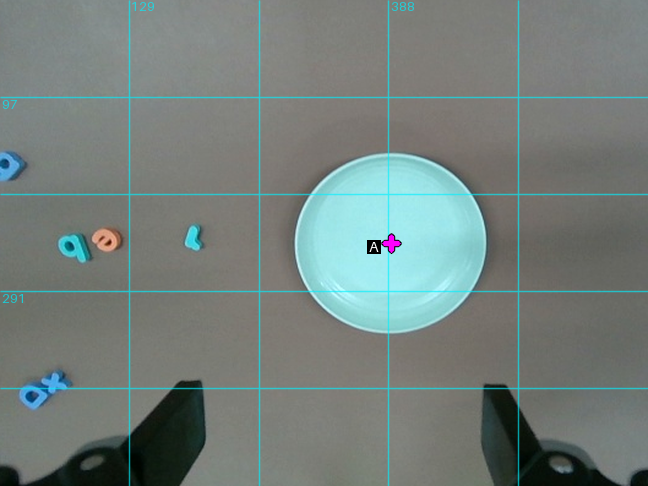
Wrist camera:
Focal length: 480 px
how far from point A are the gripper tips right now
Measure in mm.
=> 354
